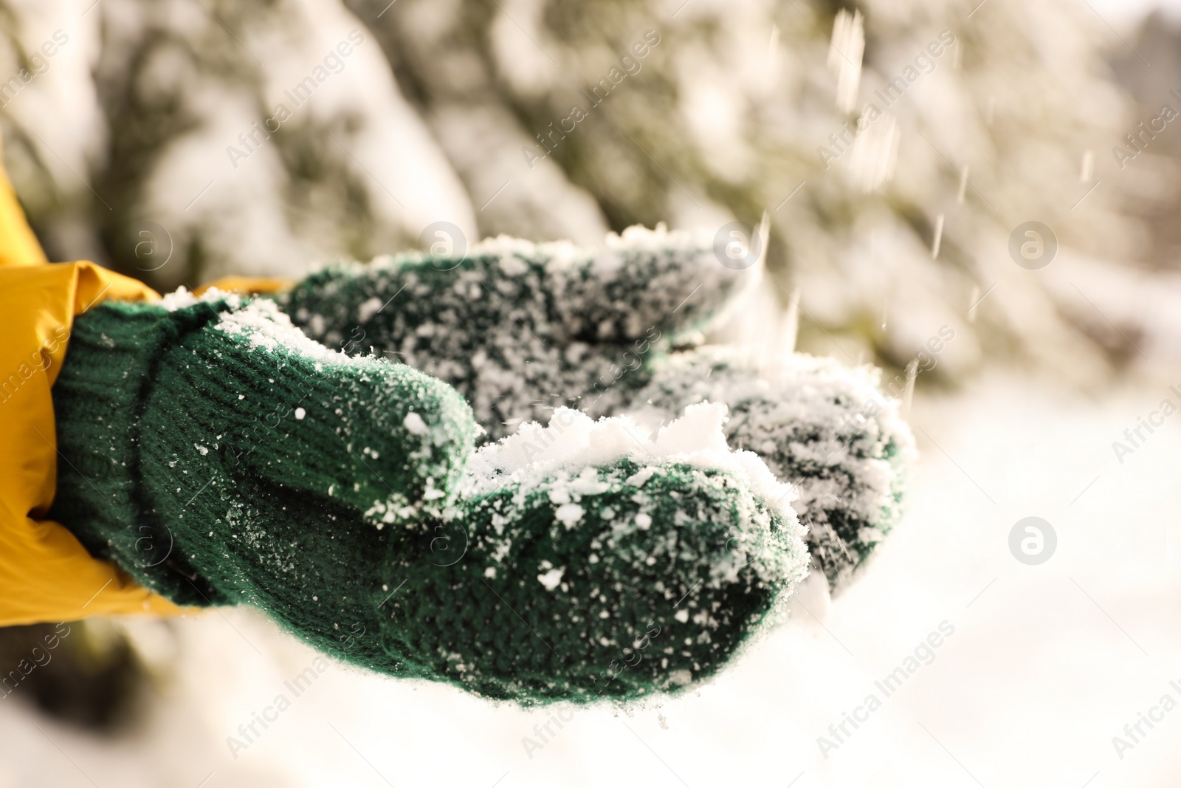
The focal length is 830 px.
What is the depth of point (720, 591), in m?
0.231
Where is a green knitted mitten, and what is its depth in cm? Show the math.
Location: (405, 509)
Edges: (57, 415), (771, 604)
Apparent size = sqrt((771 - 57)^2 + (604 - 415)^2) = 739 px
True size ≈ 22.5 cm
Depth = focal length * true size / apparent size = 830 * 22.5 / 739 = 25.3 cm
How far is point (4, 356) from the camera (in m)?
0.313
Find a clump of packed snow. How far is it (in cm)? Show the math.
Location: (620, 443)
Edges: (476, 453), (795, 490)
Apparent size = sqrt((795 - 476)^2 + (490 - 453)^2) = 321 px
True size ≈ 10.0 cm
Depth = focal length * true size / apparent size = 830 * 10.0 / 321 = 25.9 cm
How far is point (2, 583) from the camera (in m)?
0.332
